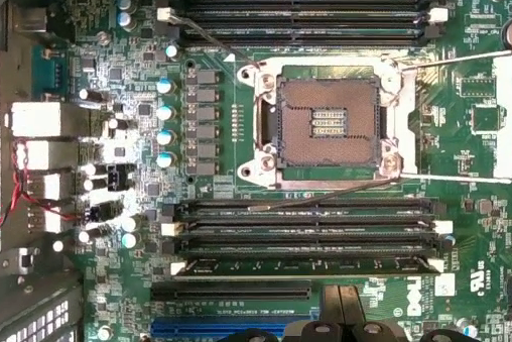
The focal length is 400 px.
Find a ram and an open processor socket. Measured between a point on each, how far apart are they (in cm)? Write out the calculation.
Ram: at (307, 265), depth ≈ 22.4 cm
Open processor socket: at (327, 120), depth ≈ 23.0 cm
Difference in the image plane ≈ 8.3 cm
Depth difference = 23.0 - 22.4 = 0.6 cm
Total distance = sqrt(difference in the image plane^2 + depth difference^2) = sqrt(8.3^2 + 0.6^2) = 8.3 cm
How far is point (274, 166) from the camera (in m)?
0.226
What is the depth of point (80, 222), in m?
0.229
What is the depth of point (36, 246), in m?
0.216
